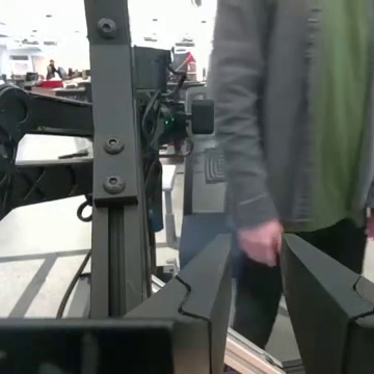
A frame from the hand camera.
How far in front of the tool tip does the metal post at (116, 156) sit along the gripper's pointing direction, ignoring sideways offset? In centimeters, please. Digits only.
5.7
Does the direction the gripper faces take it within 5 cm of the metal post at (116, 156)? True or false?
False
